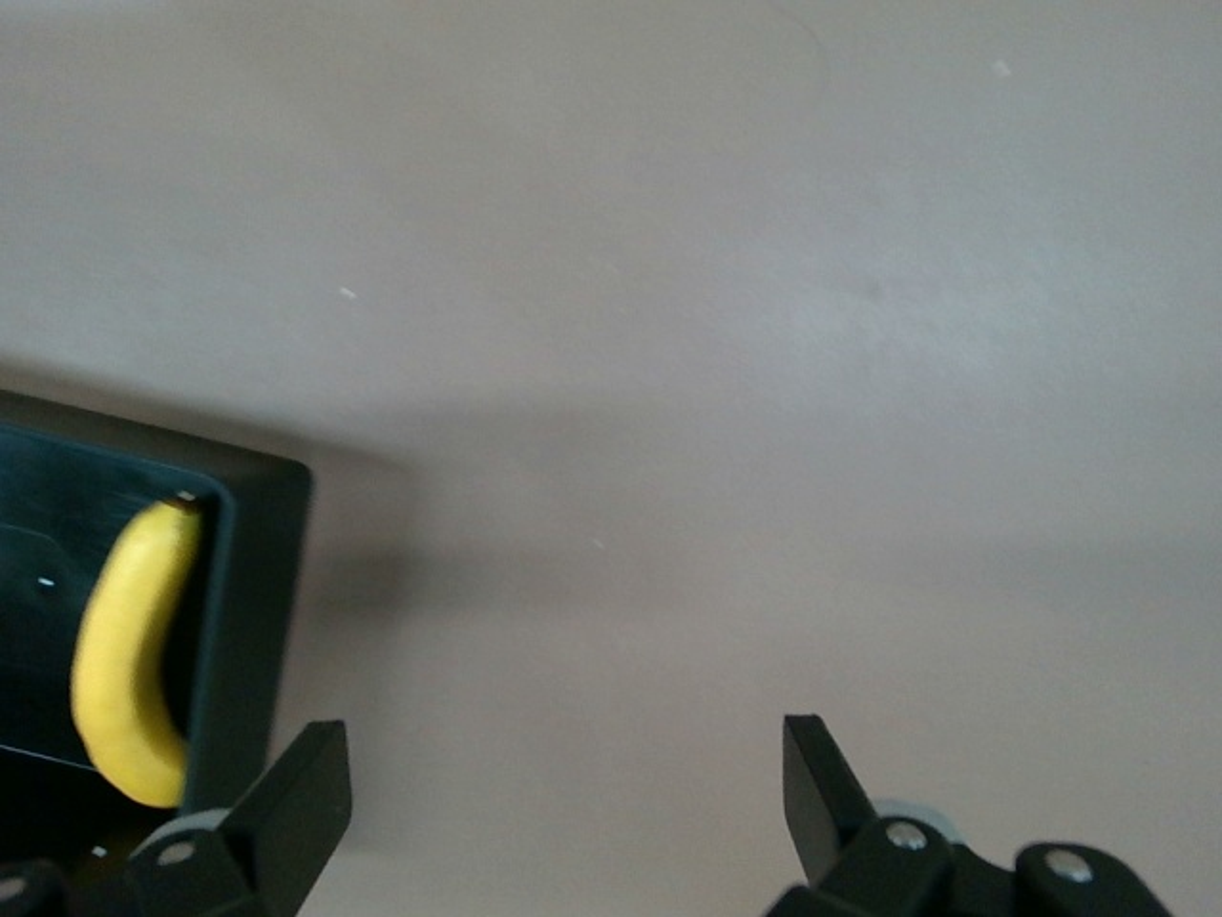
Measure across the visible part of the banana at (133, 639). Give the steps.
Real size ≈ 14.8 cm
Opposite edges: (124, 791), (142, 511)
Apparent size = √((142 − 124)² + (791 − 511)²) = 281 px
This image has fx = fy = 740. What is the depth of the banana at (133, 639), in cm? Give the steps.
Depth = focal length × real size / apparent size = 740 × 14.8 / 281 = 39.0 cm
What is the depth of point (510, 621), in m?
0.427
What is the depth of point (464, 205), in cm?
39.7
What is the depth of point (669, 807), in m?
0.436
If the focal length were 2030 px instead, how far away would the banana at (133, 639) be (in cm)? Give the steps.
Depth = focal length × real size / apparent size = 2030 × 14.8 / 281 = 106.9 cm
